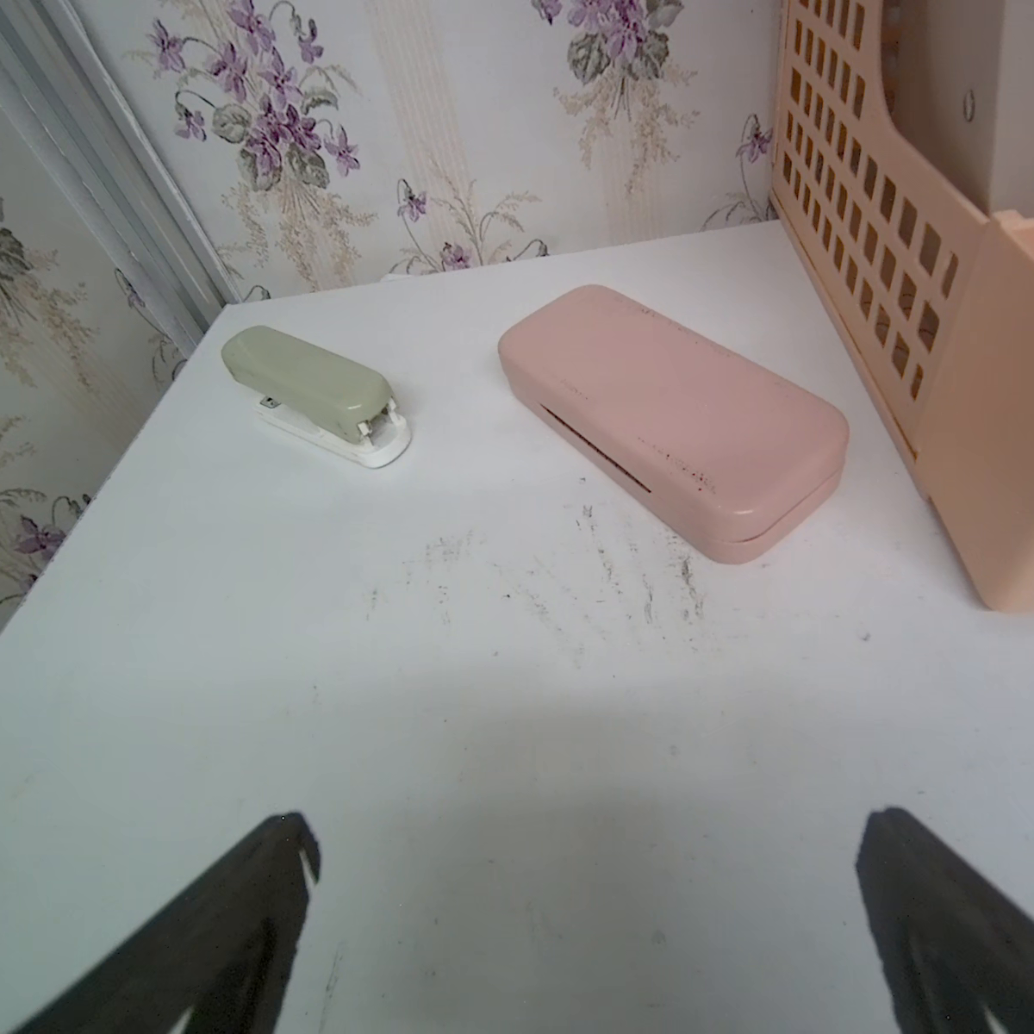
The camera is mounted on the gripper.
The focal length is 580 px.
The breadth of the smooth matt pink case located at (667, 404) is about seven centimetres.
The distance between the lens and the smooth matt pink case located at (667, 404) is twenty-three centimetres.
